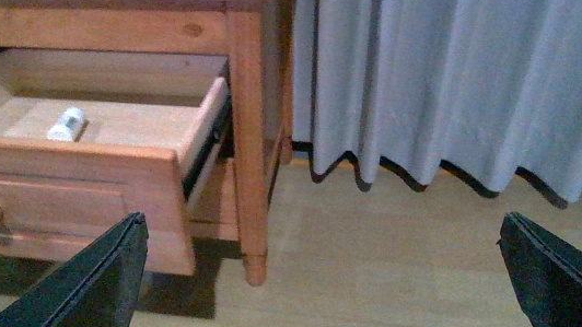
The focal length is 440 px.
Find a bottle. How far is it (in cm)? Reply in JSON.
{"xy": [67, 124], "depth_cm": 52.0}
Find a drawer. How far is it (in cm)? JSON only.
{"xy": [67, 179], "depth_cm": 37.7}
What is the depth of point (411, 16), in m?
0.803
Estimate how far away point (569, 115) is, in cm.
85.7
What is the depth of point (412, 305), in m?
0.709
